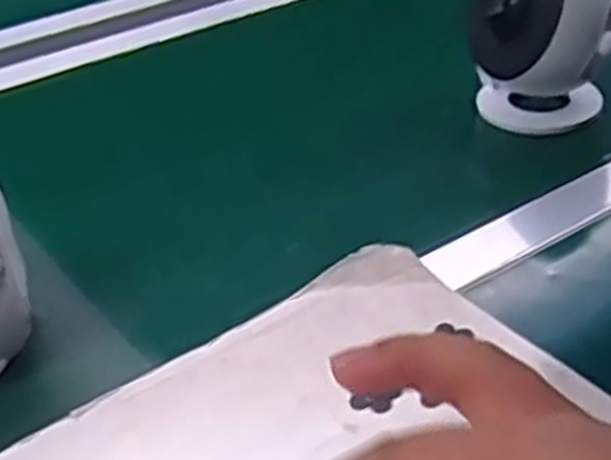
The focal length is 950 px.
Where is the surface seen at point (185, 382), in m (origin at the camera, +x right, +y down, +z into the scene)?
(-0.061, 0.078, 0.494)

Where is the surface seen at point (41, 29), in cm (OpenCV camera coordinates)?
(-23.1, -17.7, 88.1)

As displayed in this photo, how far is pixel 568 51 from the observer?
2.098 feet

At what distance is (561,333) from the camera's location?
488mm

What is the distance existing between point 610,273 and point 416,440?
0.38 m

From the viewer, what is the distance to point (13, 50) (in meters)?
0.87

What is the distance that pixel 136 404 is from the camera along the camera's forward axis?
1.598 ft

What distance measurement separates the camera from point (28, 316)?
535 millimetres

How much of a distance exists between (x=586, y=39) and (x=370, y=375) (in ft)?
1.60

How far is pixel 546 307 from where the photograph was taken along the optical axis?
513mm

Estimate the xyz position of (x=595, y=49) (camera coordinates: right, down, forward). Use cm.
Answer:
(19.8, -12.4, 63.5)

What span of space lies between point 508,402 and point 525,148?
577 millimetres

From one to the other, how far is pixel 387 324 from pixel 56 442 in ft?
0.58

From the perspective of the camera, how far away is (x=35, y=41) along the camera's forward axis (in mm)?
882

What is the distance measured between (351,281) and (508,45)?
0.23 m

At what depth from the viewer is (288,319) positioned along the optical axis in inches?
20.26

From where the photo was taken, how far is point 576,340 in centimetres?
48.2

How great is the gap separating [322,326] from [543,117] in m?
0.30
